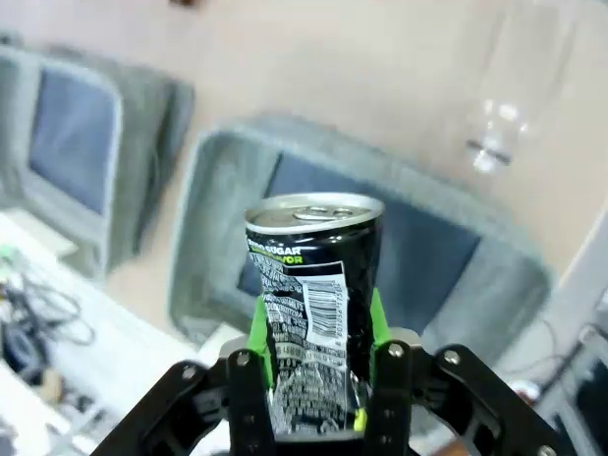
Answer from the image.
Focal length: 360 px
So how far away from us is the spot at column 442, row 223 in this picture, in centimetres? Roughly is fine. 32 cm
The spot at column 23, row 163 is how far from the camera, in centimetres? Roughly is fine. 41 cm
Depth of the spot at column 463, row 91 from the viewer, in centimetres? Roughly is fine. 29 cm
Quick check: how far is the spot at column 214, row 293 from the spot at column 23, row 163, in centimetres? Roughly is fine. 36 cm
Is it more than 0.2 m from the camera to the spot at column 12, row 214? Yep
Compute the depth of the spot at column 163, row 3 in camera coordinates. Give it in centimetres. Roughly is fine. 32 cm
